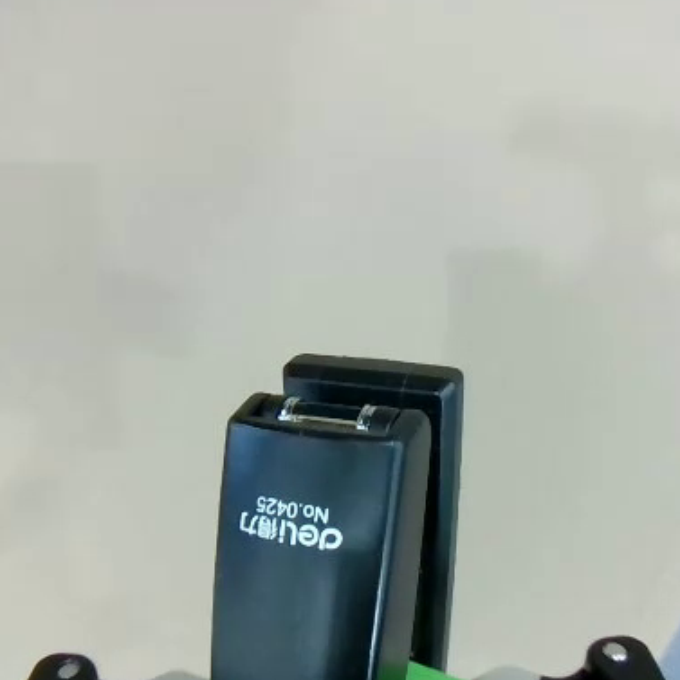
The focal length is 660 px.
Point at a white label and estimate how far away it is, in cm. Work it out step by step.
Position in the image: (285, 522)
Edge pixels: (242, 513), (340, 532)
Apparent size = sqrt((340 - 242)^2 + (532 - 513)^2) = 100 px
Physical size ≈ 1.5 cm
Depth = focal length * physical size / apparent size = 660 * 1.5 / 100 = 9.9 cm
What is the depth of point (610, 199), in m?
0.229
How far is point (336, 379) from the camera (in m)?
0.118
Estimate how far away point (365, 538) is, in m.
0.094
